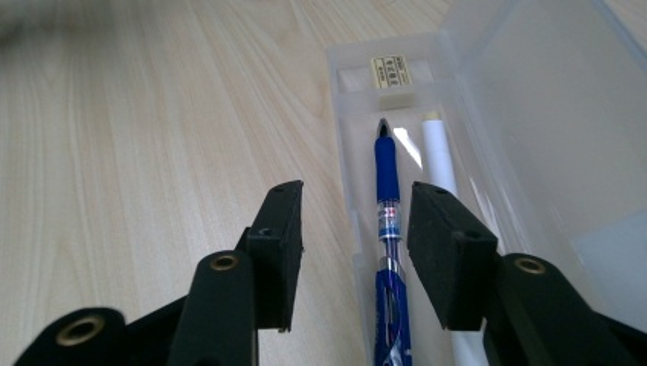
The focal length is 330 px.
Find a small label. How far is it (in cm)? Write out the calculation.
Location: (389, 72)
Edge pixels: (372, 74), (407, 68)
Size in pixels = sqrt((407 - 372)^2 + (74 - 68)^2) = 36 px
Physical size: about 2.2 cm
Depth = focal length * physical size / size in pixels = 330 * 2.2 / 36 = 20.2 cm
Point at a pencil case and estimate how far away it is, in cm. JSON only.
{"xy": [490, 124], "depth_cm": 16.9}
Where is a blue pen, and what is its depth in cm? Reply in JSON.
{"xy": [389, 252], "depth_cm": 15.4}
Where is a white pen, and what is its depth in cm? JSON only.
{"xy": [441, 162], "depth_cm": 17.3}
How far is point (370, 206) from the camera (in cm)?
17.9
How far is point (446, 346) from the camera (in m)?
0.144
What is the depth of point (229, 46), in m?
0.254
